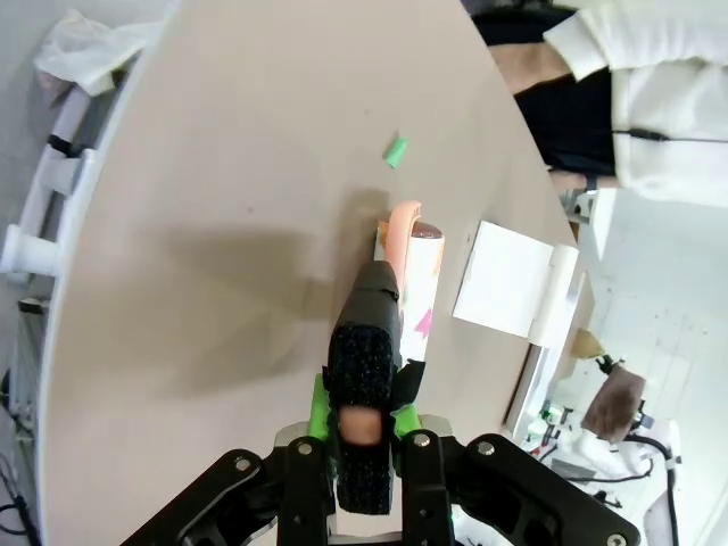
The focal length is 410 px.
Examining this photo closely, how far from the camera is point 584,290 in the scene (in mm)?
2123

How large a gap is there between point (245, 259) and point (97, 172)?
84 millimetres

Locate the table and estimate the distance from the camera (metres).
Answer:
(228,171), 0.171 metres

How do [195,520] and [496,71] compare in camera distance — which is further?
[496,71]

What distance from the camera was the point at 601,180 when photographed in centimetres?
69.4

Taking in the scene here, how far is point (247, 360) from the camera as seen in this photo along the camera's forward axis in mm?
211

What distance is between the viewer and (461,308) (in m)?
0.406

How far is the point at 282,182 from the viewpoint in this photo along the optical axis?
19.8cm

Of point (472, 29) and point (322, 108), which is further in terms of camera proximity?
point (472, 29)

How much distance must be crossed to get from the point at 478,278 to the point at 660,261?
12.609ft

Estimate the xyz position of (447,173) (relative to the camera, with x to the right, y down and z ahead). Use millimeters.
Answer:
(62, -98, 322)

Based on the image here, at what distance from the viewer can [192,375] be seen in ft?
0.605

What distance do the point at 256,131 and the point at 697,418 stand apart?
4.180m

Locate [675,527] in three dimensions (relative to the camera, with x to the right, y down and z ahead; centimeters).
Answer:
(81.7, 62.8, 75.4)

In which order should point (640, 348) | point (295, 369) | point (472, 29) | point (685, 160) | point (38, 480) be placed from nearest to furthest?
1. point (38, 480)
2. point (295, 369)
3. point (472, 29)
4. point (685, 160)
5. point (640, 348)

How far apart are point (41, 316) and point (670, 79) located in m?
0.699

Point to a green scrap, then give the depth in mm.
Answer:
(395, 150), 259 mm

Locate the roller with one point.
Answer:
[410,267]

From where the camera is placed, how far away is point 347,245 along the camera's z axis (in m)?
0.250

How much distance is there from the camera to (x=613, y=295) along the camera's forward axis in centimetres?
341.4
